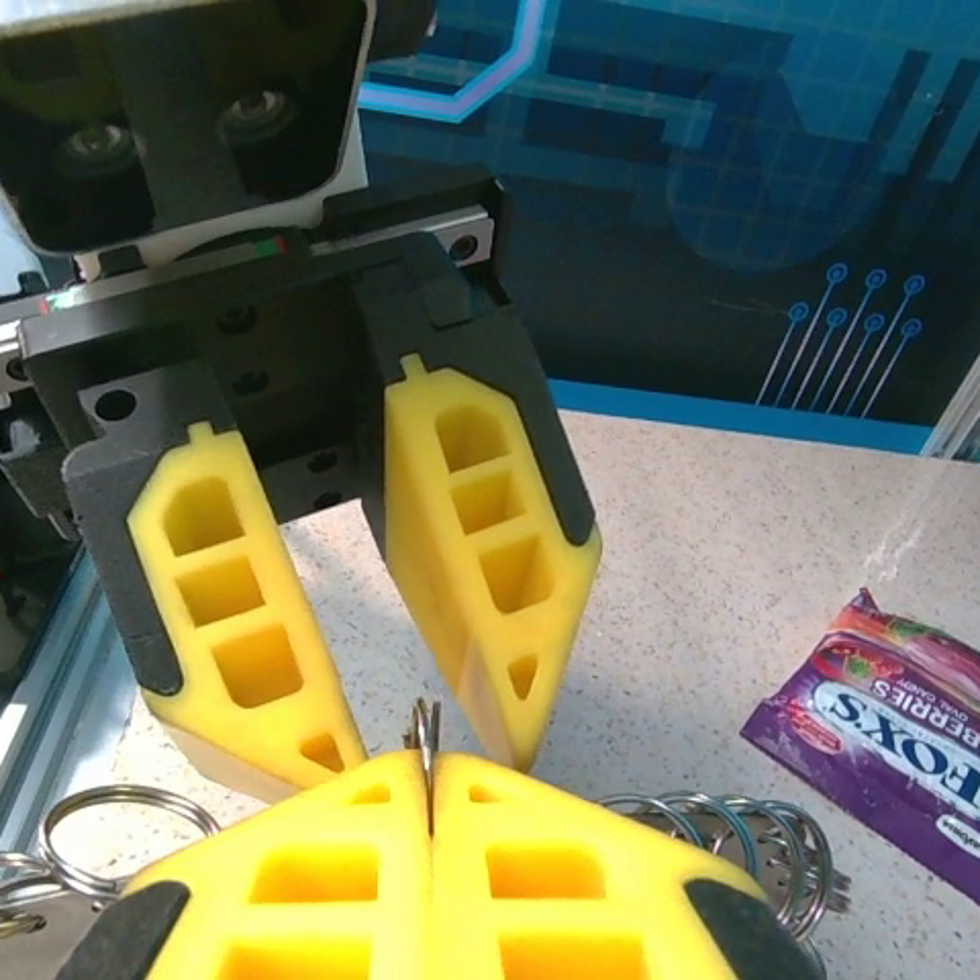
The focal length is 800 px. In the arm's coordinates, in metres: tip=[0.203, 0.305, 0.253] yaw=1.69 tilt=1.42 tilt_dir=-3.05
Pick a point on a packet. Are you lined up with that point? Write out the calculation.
Packet: pixel (915, 733)
Where the gripper would land, going straight down: below the image
Gap right in the image: about 0.293 m
Gap up in the image: about 0.207 m
Image right, in the arm's axes = (cos(yaw), sin(yaw)) = (cos(1.69), sin(1.69)) = (-0.119, 0.993)
Image up, in the arm's axes = (-sin(yaw), cos(yaw)) = (-0.993, -0.119)
Move = gap right * image right + gap up * image up = 0.293 * (-0.119, 0.993) + 0.207 * (-0.993, -0.119) = (-0.240, 0.266) m
New position = tip + move = (0.203, 0.305) + (-0.240, 0.266) = (-0.037, 0.571) m
Distance to move = sqrt((-0.240)^2 + 0.266^2) = 0.358 m
Lined up (within 0.02 m)? 0.358 >= 0.02, so no
